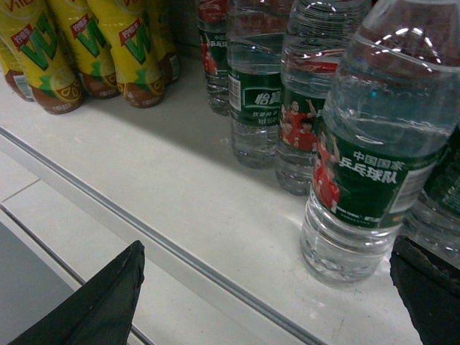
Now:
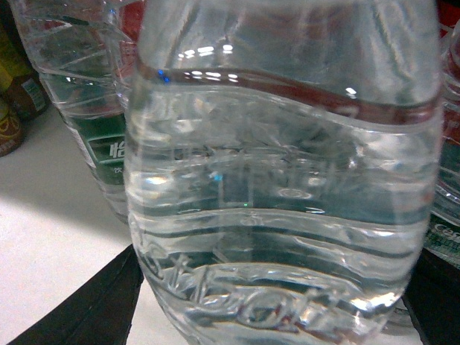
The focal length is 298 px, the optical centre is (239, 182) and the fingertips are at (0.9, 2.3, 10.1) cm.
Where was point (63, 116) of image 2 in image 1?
[234, 72]
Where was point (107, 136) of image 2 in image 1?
[258, 88]
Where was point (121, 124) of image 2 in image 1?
[271, 81]
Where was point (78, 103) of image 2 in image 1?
[248, 64]
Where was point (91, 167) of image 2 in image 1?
[237, 110]
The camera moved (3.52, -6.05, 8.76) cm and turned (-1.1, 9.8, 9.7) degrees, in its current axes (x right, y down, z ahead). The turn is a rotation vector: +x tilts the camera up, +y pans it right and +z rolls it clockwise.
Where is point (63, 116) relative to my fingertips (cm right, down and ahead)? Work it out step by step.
In image 1: (234, 72)
Lens distortion: small
With the camera's turn undone = (234, 72) rotated by (1.1, -9.8, -9.7) degrees = (163, 70)
Disparity in x = 163 - 63 = 100 px
Pixels from centre = 163 - 239 = -76 px
Depth = (focal length · move right - pixels from centre · move ahead) / disparity = (298 · 3.52 - (-76) · 8.76) / 100 = (1048.96 - (-665.76)) / 100 = 1714.72 / 100 = 17.1 cm
Right of the camera ≈ -10.2 cm
Down from the camera ≈ -3.9 cm
From the fingertips = (right, down, depth) - fingertips = (-10.2, -3.9, 17.1) - (0.9, 2.3, 10.1) = (-11.1, -6.2, 7.0) cm
Between the fingers? no
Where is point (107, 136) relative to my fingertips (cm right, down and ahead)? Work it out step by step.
In image 1: (258, 88)
Lens distortion: small
With the camera's turn undone = (258, 88) rotated by (1.1, -9.8, -9.7) degrees = (190, 83)
Disparity in x = 190 - 107 = 83 px
Pixels from centre = 190 - 239 = -49 px
Depth = (focal length · move right - pixels from centre · move ahead) / disparity = (298 · 3.52 - (-49) · 8.76) / 83 = (1048.96 - (-429.24)) / 83 = 1478.2 / 83 = 17.8 cm
Right of the camera = (x - centre x) · depth / focal length = (107 - 239) · 17.8 / 298 = -7.9 cm
Down from the camera = (y - centre y) · depth / focal length = (136 - 182) · 17.8 / 298 = -2.7 cm
From the fingertips = (right, down, depth) - fingertips = (-7.9, -2.7, 17.8) - (0.9, 2.3, 10.1) = (-8.8, -5.0, 7.7) cm
Between the fingers? no
